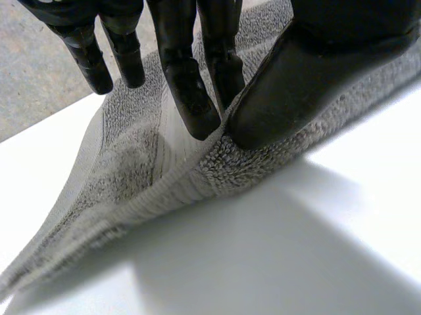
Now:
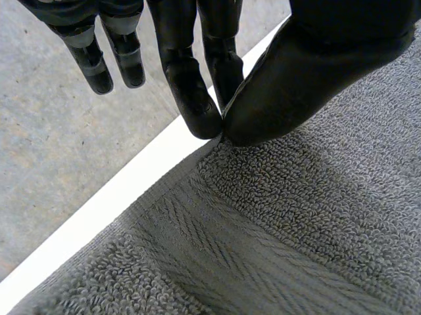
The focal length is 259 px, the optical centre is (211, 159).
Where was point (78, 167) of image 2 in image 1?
[68, 68]
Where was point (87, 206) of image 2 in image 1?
[69, 108]
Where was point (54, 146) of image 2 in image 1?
[47, 40]
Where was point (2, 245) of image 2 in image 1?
out of view
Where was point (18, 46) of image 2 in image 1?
out of view
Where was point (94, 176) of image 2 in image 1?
[82, 82]
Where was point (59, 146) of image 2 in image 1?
[52, 41]
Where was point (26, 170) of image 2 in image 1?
[15, 55]
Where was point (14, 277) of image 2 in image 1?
out of view
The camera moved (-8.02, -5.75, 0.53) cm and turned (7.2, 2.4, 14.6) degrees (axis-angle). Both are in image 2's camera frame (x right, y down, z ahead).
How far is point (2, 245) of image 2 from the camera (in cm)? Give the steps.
Match in image 1: out of view, so can't triangulate
Depth ≈ 49.9 cm
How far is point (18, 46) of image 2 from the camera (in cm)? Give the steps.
Match in image 1: out of view, so can't triangulate
Depth ≈ 47.4 cm
